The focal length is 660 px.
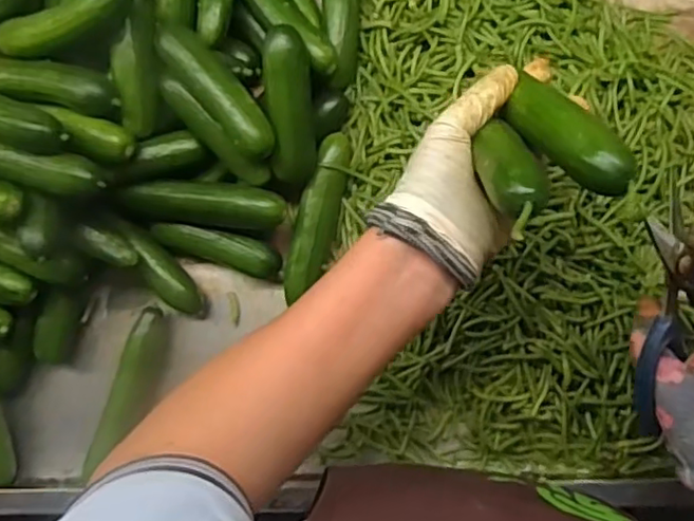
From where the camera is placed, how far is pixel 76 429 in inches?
23.32

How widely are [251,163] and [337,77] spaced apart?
0.319ft

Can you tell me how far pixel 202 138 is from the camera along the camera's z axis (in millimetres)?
501

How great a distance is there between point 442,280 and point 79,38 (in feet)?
1.026

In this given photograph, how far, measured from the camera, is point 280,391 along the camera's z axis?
35.7cm

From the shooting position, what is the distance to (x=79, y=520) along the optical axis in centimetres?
31.0

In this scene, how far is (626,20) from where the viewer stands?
0.485 meters

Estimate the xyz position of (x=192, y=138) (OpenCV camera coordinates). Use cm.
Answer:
(-11.6, -9.5, 51.5)

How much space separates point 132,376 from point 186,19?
11.05 inches

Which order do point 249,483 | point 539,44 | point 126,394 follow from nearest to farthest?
point 249,483
point 539,44
point 126,394

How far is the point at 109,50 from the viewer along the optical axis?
484mm

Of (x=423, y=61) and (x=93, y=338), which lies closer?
(x=423, y=61)

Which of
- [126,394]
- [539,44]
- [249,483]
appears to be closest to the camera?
[249,483]

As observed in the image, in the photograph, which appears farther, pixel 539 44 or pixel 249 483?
pixel 539 44

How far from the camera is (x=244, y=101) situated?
46.6 centimetres

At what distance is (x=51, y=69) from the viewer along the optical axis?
1.578 feet

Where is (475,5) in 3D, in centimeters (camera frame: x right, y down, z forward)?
(10.0, -19.6, 48.7)

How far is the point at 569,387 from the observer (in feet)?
1.536

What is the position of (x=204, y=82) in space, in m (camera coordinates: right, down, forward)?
(-0.096, -0.123, 0.459)

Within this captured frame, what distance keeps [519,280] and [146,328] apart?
296mm

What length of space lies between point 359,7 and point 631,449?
0.396 metres

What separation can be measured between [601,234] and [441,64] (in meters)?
0.176
